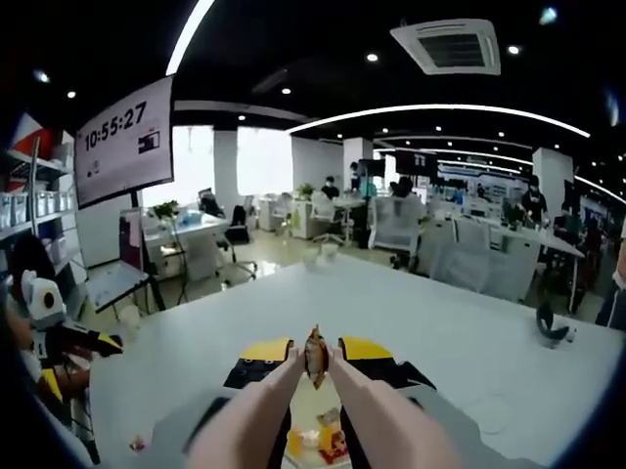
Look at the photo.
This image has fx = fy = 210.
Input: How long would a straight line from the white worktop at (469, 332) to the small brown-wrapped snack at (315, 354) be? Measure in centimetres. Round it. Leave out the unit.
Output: 58
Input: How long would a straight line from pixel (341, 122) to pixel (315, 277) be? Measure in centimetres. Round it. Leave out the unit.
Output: 537
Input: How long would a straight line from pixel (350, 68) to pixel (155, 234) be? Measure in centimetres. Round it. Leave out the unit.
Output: 340
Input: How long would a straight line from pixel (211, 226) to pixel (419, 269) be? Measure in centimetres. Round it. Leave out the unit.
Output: 233
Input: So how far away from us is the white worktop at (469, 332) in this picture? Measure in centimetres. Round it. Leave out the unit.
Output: 43
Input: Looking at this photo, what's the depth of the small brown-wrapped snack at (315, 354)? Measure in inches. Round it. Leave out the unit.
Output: 4
